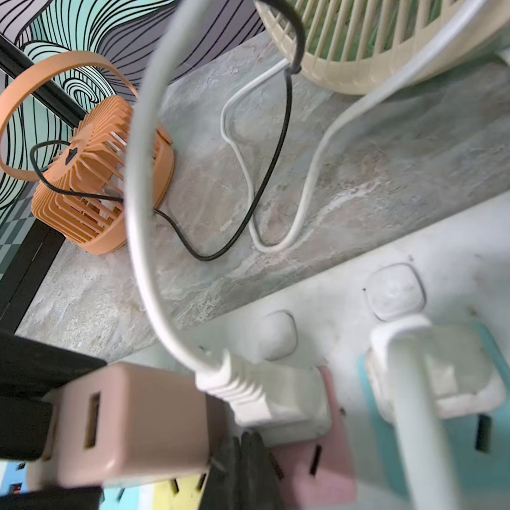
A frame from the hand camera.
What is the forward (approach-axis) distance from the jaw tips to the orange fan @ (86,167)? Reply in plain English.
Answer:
To be level with the orange fan @ (86,167), the gripper must still advance 0.20 m.
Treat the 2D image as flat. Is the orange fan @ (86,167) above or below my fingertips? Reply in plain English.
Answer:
The orange fan @ (86,167) appears above the fingertips in the 2D image.
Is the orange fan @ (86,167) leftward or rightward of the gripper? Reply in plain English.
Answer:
Measured against the claw, the orange fan @ (86,167) lies left.
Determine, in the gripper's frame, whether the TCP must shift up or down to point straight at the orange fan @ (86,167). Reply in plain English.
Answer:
In gripper coordinates, pointing straight at the orange fan @ (86,167) requires the gripper to move up.
